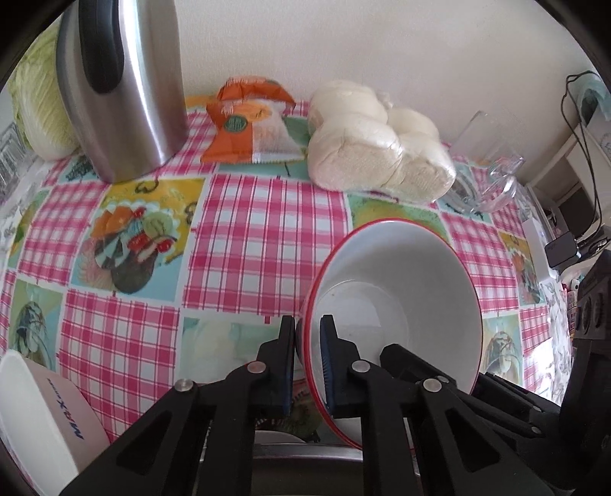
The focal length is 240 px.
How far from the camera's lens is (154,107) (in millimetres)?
139

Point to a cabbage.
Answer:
(38, 99)

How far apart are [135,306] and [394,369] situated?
180mm

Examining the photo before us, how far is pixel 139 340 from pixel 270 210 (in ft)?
0.469

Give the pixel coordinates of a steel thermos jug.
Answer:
(126,88)

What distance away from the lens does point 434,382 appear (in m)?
0.064

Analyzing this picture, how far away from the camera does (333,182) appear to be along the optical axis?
19.4 cm

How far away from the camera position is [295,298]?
0.531 feet

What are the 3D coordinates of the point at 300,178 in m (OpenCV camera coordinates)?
(-0.004, -0.078, 0.208)

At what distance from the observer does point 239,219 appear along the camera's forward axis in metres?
0.177

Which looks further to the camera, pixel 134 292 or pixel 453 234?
pixel 453 234

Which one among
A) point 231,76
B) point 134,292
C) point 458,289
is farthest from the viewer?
point 231,76

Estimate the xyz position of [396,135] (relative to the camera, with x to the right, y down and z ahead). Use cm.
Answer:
(8.3, -11.4, 17.6)

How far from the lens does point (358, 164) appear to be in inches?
6.79

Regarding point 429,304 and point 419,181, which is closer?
point 429,304

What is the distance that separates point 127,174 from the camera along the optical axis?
17.1cm

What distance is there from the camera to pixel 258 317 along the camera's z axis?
15.2cm

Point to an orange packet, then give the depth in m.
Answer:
[248, 122], 0.173 m

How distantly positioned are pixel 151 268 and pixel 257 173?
0.125 metres

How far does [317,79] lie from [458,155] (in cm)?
22.9

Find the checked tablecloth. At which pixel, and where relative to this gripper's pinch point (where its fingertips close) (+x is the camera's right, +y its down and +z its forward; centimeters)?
(267,229), offset (-2.8, -6.0, 4.8)
